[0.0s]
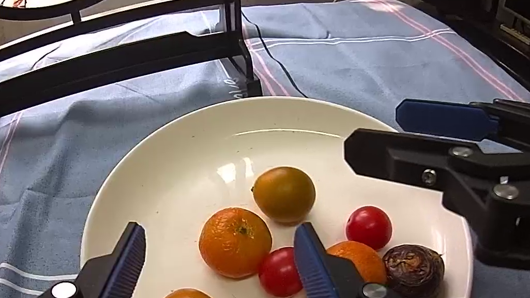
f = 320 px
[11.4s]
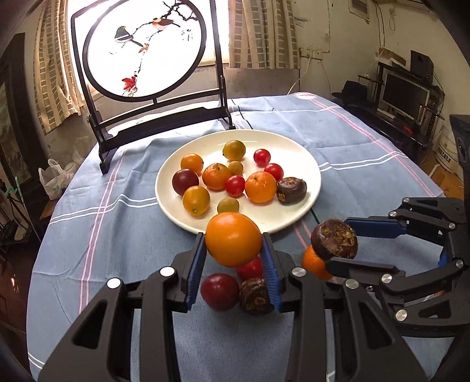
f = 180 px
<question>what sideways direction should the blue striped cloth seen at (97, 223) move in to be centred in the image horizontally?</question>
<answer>Right</answer>
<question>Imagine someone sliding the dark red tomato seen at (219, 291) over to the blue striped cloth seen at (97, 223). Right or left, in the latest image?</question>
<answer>Left</answer>
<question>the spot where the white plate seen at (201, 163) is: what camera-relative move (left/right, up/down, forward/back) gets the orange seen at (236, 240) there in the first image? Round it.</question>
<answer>0.02 m to the left / 0.04 m up / 0.09 m forward</answer>
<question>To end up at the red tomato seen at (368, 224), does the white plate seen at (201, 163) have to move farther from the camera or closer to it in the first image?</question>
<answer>Closer</answer>
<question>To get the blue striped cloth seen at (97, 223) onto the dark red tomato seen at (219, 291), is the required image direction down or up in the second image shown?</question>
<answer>Down</answer>
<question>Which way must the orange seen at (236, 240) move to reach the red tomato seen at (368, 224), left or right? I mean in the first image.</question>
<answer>Right</answer>
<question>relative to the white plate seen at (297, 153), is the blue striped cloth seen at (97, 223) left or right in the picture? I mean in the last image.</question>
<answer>Left</answer>
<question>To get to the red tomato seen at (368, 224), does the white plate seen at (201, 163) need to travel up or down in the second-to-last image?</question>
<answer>Down</answer>
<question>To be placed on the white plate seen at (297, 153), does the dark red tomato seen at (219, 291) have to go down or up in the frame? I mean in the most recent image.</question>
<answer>Up</answer>
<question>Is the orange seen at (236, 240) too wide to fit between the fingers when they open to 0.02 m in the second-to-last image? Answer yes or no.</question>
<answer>Yes</answer>
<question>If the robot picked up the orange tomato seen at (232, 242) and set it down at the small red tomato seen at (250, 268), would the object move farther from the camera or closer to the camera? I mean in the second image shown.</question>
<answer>Farther</answer>
